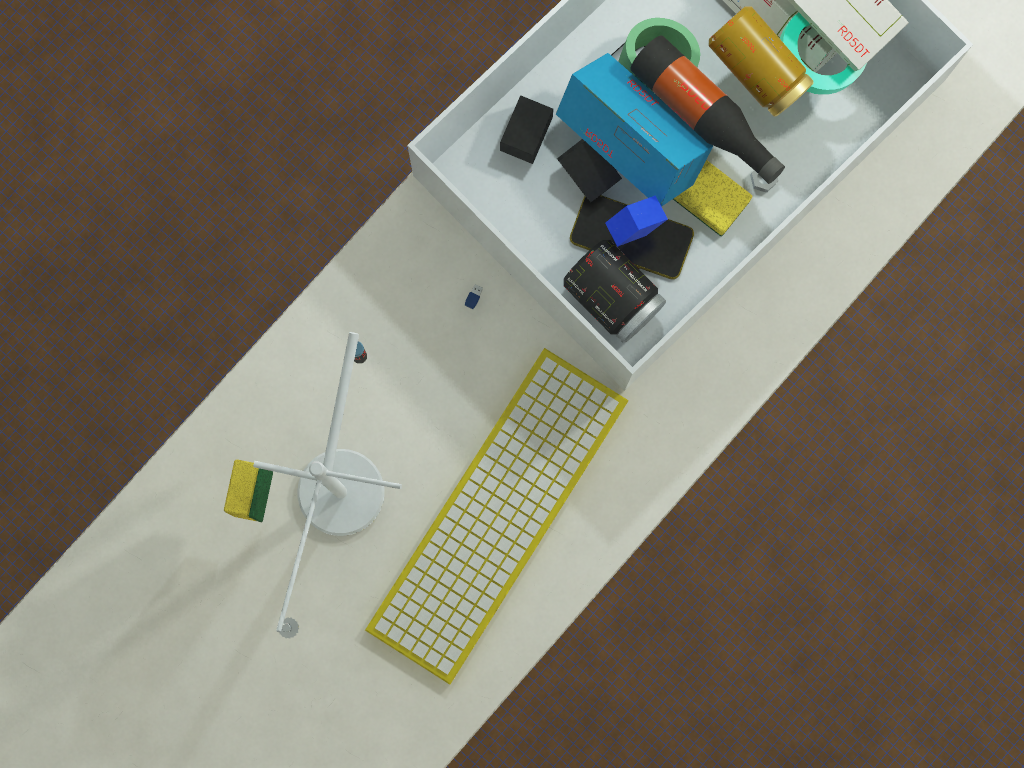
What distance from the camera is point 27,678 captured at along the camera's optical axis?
267.3 cm

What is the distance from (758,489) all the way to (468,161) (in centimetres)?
87.8

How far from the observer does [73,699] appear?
8.760 ft

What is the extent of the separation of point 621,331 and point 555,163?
25.7cm

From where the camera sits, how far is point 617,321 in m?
2.658

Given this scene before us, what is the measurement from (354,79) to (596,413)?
0.977m

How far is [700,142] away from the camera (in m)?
2.635

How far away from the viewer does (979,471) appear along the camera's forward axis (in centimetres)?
335.3

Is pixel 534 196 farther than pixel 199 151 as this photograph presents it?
No

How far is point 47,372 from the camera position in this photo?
3366mm

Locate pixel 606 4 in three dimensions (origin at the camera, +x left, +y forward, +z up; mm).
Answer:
(-127, 2786, 509)

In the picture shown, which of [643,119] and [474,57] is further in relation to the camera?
[474,57]

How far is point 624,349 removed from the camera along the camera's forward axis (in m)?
2.727

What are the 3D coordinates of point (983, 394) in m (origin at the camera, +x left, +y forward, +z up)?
(-0.764, 3.368, -0.017)

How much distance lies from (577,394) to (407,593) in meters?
0.339

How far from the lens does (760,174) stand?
2.607 meters
